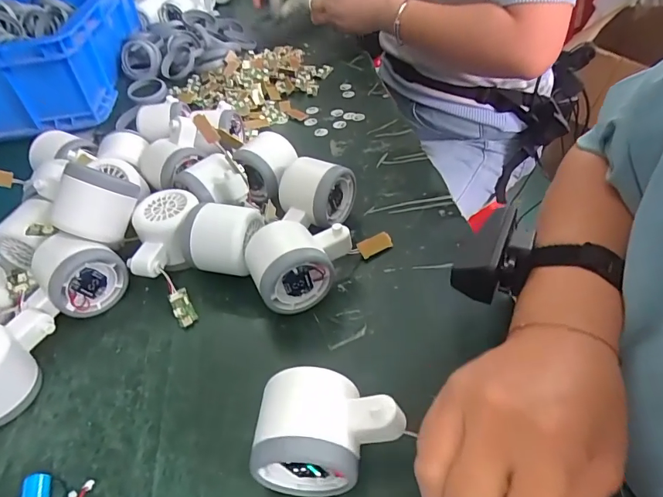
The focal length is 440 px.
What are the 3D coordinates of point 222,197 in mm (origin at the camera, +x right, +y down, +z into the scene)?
(-100, -47, 405)

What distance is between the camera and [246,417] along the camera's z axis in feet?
0.962

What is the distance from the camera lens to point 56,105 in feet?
1.856

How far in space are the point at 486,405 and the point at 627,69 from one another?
1.371 meters

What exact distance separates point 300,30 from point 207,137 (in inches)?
17.85

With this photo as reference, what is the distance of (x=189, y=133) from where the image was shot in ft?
1.501

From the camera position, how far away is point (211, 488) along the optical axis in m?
0.266

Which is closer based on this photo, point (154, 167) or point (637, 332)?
point (637, 332)

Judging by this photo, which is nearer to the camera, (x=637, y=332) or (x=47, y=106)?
(x=637, y=332)

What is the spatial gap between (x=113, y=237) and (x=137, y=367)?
0.388 feet

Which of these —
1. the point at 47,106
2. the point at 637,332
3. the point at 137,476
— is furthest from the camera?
the point at 47,106

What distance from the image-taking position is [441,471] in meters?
0.195

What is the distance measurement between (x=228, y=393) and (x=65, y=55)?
0.468 meters

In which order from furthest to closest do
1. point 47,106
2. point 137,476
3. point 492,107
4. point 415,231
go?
point 492,107 > point 47,106 > point 415,231 > point 137,476

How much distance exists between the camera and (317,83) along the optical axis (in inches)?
25.49

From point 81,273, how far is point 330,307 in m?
0.199

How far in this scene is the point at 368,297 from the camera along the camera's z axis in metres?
0.359

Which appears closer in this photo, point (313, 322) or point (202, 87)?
point (313, 322)

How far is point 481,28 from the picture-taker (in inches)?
23.16

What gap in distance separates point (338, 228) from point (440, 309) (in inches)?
4.01

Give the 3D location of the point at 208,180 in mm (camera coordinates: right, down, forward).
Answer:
(-114, -63, 407)

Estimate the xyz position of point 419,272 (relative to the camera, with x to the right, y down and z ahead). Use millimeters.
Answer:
(74, 20, 373)

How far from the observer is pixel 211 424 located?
0.966 feet
